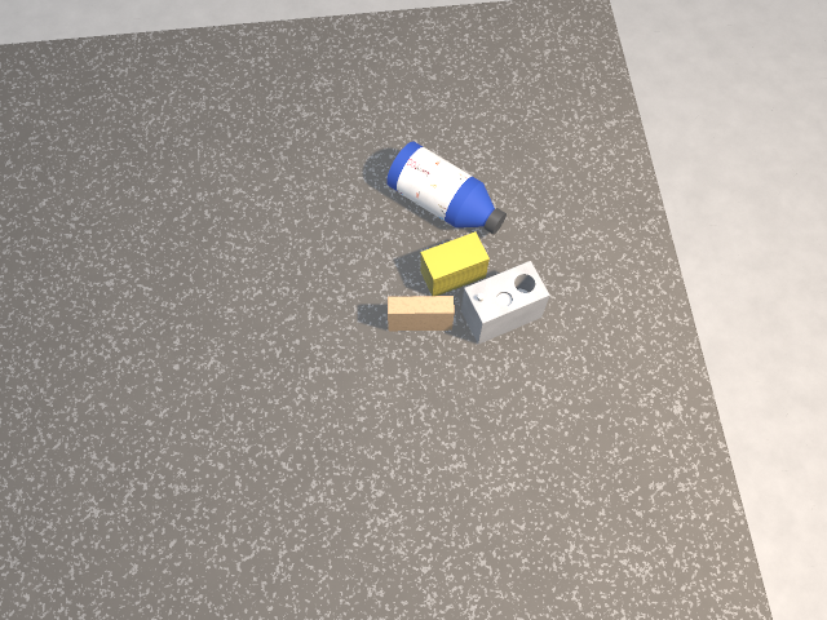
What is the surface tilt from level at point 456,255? 0°
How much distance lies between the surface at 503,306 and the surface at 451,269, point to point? 0.078 metres
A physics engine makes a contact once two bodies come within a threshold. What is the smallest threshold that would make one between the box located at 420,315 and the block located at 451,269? 0.021 metres
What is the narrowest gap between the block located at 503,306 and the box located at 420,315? 0.012 metres
